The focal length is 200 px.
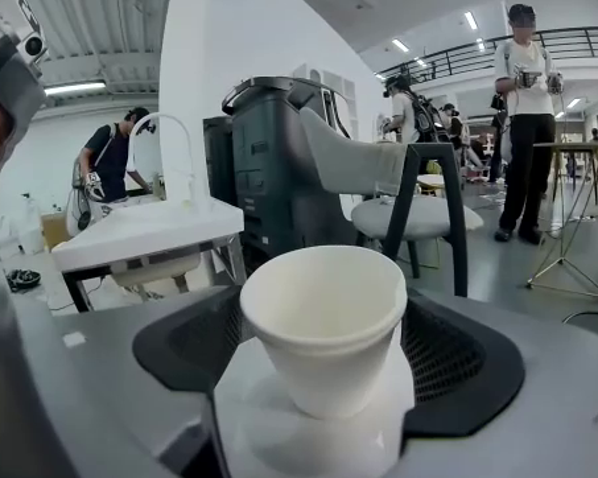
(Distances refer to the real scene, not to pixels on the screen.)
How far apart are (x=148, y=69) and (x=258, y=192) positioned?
4.056 metres

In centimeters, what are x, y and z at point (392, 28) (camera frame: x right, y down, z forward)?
(242.1, -543.5, 308.2)

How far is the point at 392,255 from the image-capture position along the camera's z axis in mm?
453

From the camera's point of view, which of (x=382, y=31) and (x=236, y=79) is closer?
(x=236, y=79)

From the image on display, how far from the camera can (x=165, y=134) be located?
893mm

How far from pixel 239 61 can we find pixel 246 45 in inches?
9.98

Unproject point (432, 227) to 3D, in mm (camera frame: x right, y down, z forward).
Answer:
(324, -16, 430)

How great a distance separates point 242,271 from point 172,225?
22.5 cm

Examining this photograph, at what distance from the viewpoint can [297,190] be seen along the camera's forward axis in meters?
0.874

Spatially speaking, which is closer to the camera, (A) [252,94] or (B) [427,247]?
(A) [252,94]

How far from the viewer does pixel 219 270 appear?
120.6 centimetres

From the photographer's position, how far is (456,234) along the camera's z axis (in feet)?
1.302

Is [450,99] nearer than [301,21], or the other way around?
[301,21]

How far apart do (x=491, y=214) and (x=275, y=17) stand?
3488 mm

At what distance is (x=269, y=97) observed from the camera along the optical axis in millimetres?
741

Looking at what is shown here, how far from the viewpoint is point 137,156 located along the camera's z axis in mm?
2457

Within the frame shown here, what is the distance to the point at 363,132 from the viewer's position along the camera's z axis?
9.414 ft

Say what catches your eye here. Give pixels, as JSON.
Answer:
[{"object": "white paper cup", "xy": [326, 328]}]
